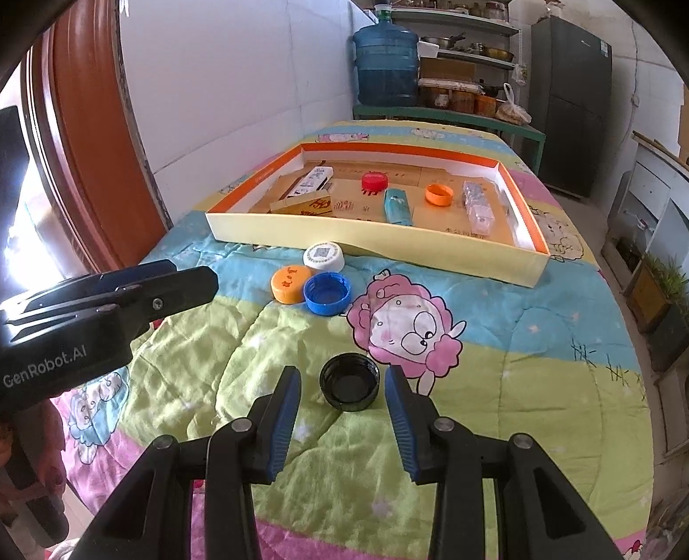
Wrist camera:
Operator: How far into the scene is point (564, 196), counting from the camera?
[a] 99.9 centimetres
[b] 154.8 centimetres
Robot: b
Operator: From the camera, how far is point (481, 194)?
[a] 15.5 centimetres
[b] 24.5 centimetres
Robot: b
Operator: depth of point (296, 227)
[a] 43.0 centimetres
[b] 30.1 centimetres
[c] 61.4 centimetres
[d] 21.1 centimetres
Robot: d
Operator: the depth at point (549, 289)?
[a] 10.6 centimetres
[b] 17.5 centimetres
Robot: b
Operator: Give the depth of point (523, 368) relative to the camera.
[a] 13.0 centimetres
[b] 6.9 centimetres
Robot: a
